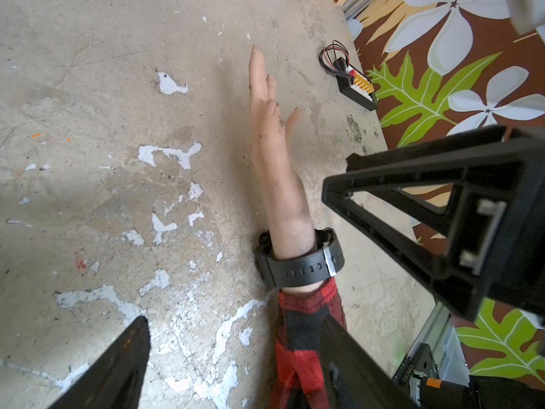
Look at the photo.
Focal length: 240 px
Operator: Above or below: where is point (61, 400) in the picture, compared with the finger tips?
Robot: Below
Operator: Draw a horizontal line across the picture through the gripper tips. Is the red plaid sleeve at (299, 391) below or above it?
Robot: Below
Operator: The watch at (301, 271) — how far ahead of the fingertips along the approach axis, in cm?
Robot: 8.5 centimeters
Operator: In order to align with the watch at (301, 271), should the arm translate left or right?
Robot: Right
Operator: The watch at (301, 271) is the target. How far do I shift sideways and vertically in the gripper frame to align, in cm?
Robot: Right: 5.3 centimeters, then down: 5.2 centimeters
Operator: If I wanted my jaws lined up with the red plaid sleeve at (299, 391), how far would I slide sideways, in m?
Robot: Right: 0.052 meters
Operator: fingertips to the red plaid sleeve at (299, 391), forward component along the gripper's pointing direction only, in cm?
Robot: 4.4 centimeters
